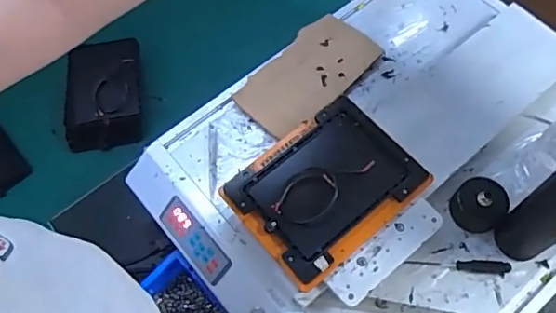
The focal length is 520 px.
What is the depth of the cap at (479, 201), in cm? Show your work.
Edge pixels: (448, 205), (509, 205)
Real size ~ 7.1 cm
Size in the image = 509 - 448 = 61 px
Distance = focal length * real size / size in the image = 520 * 7.1 / 61 = 60.5 cm
